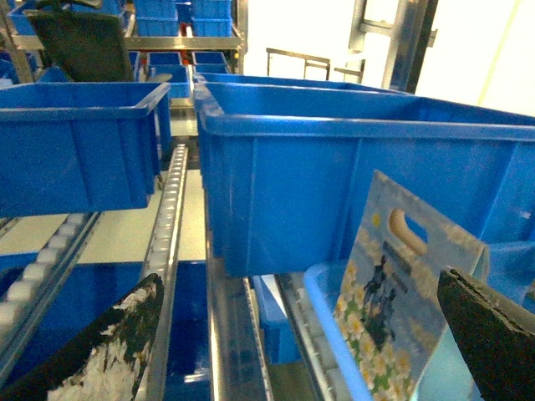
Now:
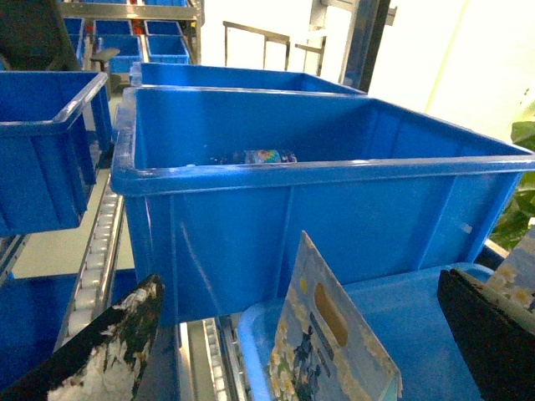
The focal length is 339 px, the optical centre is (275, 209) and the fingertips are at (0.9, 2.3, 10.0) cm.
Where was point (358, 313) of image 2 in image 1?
[439, 214]
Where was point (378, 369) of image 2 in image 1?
[464, 254]
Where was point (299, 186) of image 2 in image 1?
[366, 140]
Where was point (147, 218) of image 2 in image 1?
[232, 158]
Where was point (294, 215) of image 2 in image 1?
[360, 168]
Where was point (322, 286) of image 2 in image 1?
[397, 209]
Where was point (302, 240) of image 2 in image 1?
[374, 178]
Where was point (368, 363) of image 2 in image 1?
[452, 255]
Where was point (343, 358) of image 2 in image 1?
[423, 266]
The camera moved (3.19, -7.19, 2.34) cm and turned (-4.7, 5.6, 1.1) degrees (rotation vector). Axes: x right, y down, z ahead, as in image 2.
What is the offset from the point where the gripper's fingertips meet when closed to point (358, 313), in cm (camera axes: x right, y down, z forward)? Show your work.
Same point in image 1: (439, 214)
Lens distortion: small
Corrected for the turn = (439, 214) rotated by (4.7, -5.6, -1.1) degrees = (400, 184)
Parallax in y = 184 - 313 = -129 px
Pixels from centre = 184 - 209 = -25 px
Depth = (focal length × move down - pixels from centre × move ahead) / parallax = (339 × (-7.19) - (-25) × 2.34) / (-129) = (-2437.41 - (-58.5)) / (-129) = -2378.91 / (-129) = 18.4 cm
Right of the camera = (x - centre x) × depth / focal length = (358 - 275) × 18.4 / 339 = 4.5 cm
Down from the camera = (y - centre y) × depth / focal length = (313 - 209) × 18.4 / 339 = 5.6 cm
Offset = (right, down, depth) - fingertips = (4.5, 5.6, 18.4) - (0.9, 2.3, 10.0) = (3.6, 3.3, 8.4) cm
Is that point where the fingertips would close? no
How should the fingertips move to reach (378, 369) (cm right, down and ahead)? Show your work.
Same point in image 1: (464, 254)
Lens distortion: small
Corrected for the turn = (464, 254) rotated by (4.7, -5.6, -1.1) degrees = (422, 221)
Parallax in y = 221 - 369 = -148 px
Pixels from centre = 221 - 209 = 12 px
Depth = (focal length × move down - pixels from centre × move ahead) / parallax = (339 × (-7.19) - 12 × 2.34) / (-148) = (-2437.41 - 28.08) / (-148) = -2465.49 / (-148) = 16.7 cm
Right of the camera = (x - centre x) × depth / focal length = (378 - 275) × 16.7 / 339 = 5.1 cm
Down from the camera = (y - centre y) × depth / focal length = (369 - 209) × 16.7 / 339 = 7.9 cm
Offset = (right, down, depth) - fingertips = (5.1, 7.9, 16.7) - (0.9, 2.3, 10.0) = (4.2, 5.6, 6.7) cm
Is that point where the fingertips would close? no
